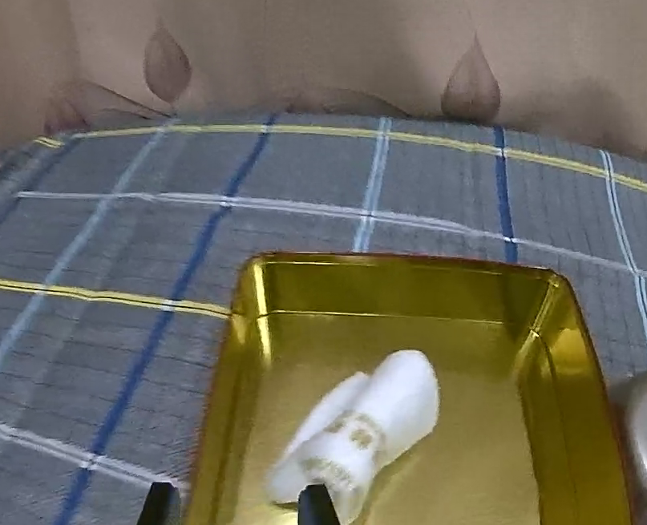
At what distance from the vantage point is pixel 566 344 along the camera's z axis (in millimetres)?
234

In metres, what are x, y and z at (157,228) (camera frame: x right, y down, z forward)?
(-0.121, -0.028, 0.351)

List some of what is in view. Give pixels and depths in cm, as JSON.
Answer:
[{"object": "rolled white towel", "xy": [357, 438], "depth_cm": 16.7}, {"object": "gold tray", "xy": [577, 453], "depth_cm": 20.2}]

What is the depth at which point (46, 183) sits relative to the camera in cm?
41.4

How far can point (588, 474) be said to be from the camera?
18.8cm

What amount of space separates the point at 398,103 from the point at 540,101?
13.2 centimetres

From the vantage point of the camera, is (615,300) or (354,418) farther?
(615,300)

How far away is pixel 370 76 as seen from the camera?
1.392ft

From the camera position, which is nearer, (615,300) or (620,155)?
(615,300)

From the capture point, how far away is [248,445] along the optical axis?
224mm

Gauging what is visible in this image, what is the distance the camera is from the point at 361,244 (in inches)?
13.05

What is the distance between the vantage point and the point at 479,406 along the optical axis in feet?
0.791

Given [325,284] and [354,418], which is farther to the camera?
[325,284]

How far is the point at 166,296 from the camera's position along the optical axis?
0.300 metres

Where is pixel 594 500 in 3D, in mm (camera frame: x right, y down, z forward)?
(125, 95, 176)

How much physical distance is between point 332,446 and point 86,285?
0.227 metres

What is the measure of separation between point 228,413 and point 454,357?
127 mm

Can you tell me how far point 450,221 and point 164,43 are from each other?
0.315 m
